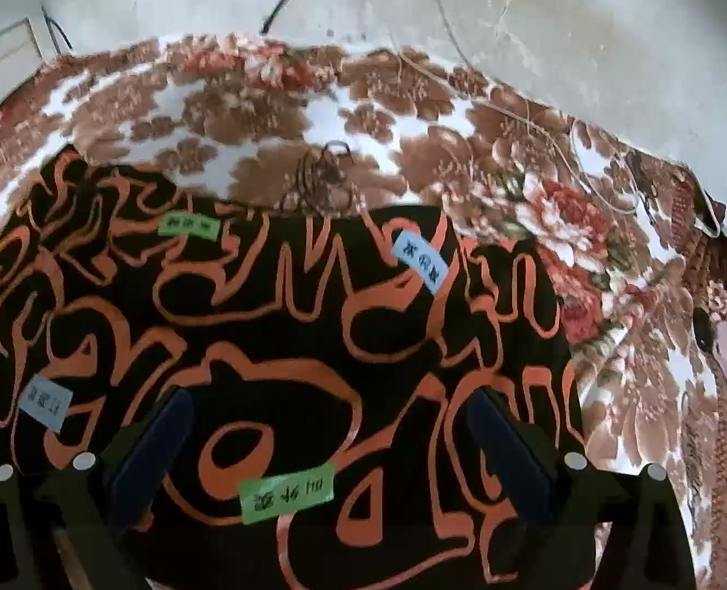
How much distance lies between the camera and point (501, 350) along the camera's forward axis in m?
0.234

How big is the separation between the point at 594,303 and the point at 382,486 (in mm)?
364

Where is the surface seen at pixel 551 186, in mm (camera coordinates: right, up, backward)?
(303, 171, -462)

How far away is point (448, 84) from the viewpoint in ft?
1.680

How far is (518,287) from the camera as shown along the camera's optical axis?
0.274 meters

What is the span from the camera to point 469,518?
161 millimetres

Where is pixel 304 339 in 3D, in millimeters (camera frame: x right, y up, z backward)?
(-35, -26, -200)

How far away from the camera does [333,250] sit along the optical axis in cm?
23.6

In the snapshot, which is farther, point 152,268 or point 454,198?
point 454,198

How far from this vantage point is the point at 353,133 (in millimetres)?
439

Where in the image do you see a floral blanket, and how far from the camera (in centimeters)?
(277,99), 45.9 centimeters

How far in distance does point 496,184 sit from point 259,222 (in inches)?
14.24

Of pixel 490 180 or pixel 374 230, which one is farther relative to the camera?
pixel 490 180

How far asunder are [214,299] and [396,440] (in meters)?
0.142

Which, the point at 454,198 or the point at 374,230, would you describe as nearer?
the point at 374,230

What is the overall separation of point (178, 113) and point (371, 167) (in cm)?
32.0

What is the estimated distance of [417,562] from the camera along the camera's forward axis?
0.138 metres

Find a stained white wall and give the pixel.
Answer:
(553, 5)

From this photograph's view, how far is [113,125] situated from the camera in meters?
0.385

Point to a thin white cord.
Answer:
[576, 165]
